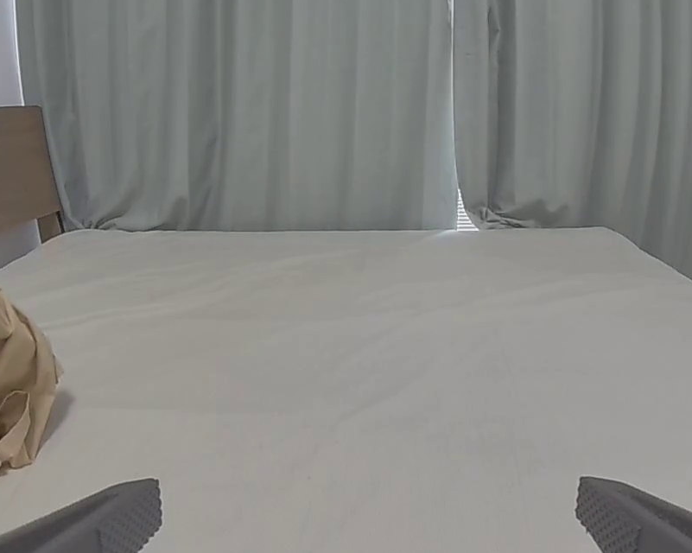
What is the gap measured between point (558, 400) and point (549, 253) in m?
0.708

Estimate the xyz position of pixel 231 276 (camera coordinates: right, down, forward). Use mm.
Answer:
(-275, 2, 1059)

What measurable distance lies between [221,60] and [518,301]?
1.162 metres

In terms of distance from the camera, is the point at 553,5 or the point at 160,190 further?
the point at 160,190

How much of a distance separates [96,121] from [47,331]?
0.943 meters

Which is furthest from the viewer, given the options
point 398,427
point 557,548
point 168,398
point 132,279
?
point 132,279

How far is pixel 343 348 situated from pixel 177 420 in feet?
0.926

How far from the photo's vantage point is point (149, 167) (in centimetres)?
146.2

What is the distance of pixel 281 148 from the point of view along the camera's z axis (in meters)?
1.421

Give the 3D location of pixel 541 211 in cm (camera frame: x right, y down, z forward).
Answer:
(64.4, -21.3, 139.4)

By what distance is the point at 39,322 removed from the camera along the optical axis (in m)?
0.819

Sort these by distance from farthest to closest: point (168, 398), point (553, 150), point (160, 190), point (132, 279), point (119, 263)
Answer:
1. point (160, 190)
2. point (553, 150)
3. point (119, 263)
4. point (132, 279)
5. point (168, 398)

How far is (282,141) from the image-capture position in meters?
1.408

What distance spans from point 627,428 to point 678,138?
124.0cm

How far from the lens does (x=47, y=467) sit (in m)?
0.464

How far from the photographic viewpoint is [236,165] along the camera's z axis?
1446 mm

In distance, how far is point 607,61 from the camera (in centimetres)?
122.4

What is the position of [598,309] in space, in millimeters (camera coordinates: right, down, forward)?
(500, 69, 813)

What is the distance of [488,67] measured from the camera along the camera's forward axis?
1.249m

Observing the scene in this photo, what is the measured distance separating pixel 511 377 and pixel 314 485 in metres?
0.330

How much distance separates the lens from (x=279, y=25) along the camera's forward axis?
1.272 metres

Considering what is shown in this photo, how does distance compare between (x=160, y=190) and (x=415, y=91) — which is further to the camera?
(x=160, y=190)
